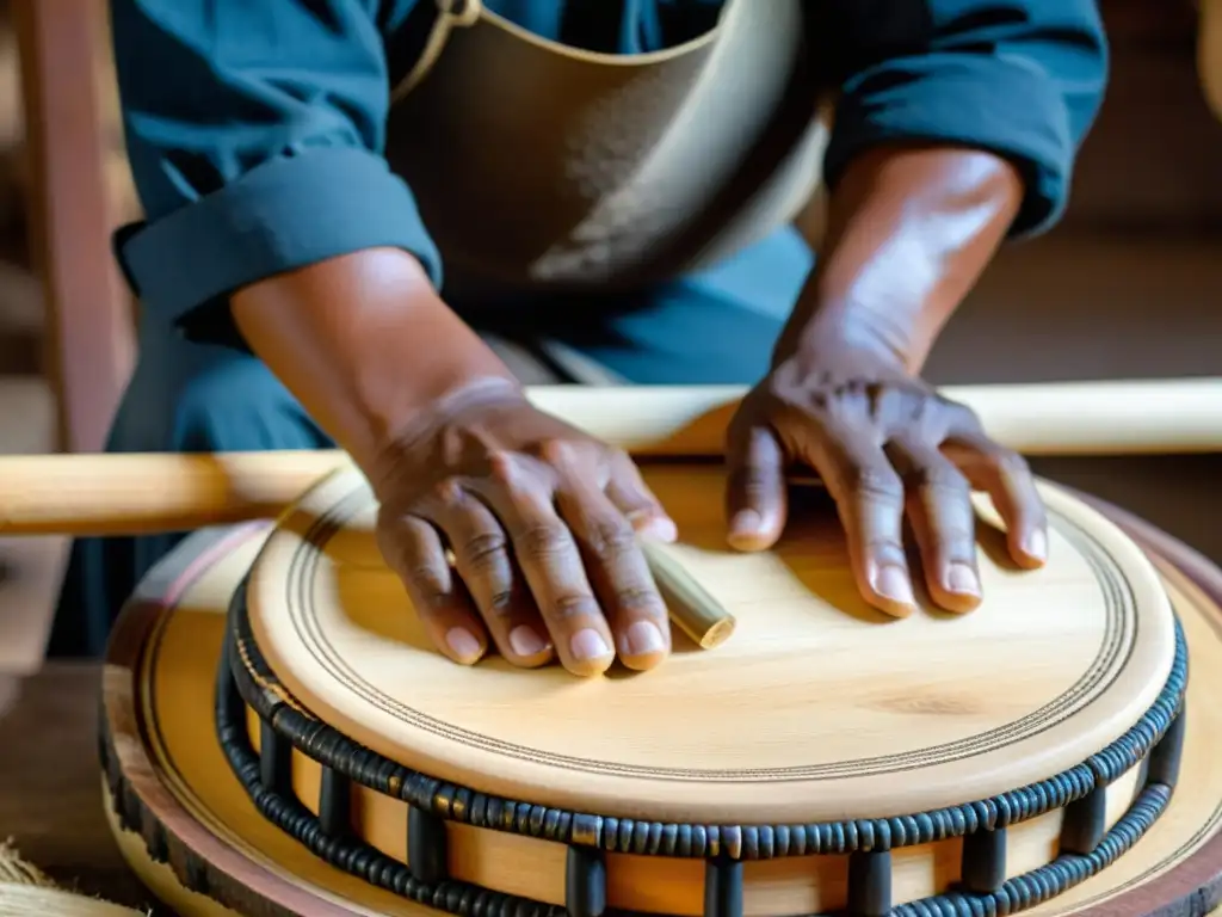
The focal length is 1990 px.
Ignore everything else; how wide is the wooden dowel at (x=689, y=601)? Measure in cm.

approx. 1.6 centimetres

What is the depth value of the wooden dowel at (x=689, y=601)? Measure in cm.

approx. 71.4 centimetres

Calculate the distance from the shirt cuff at (x=271, y=229) to the pale wood drumhead at (x=748, y=693). Measure in cm.

approx. 31.3 centimetres

